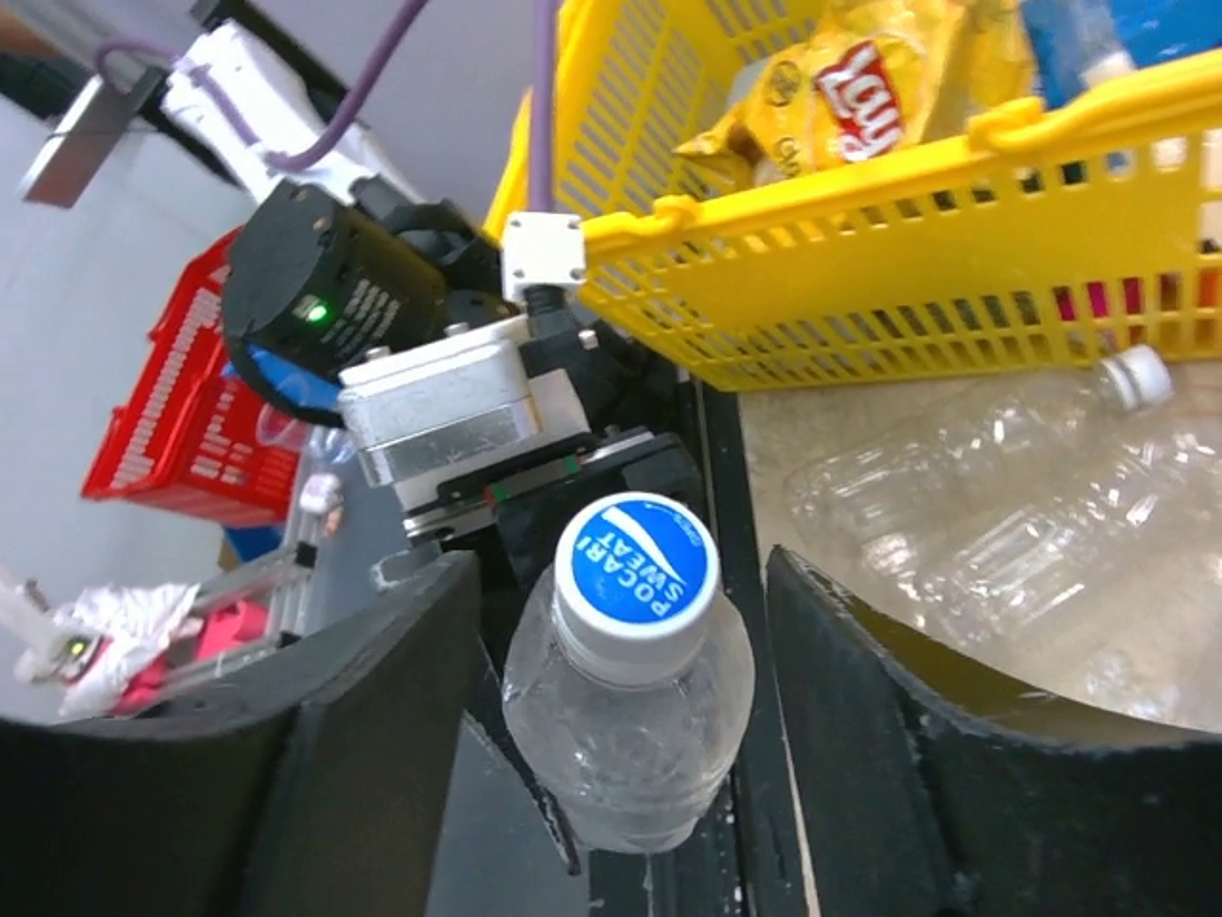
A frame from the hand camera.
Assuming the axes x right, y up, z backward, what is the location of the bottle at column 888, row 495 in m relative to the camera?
[0.172, -0.017, -0.492]

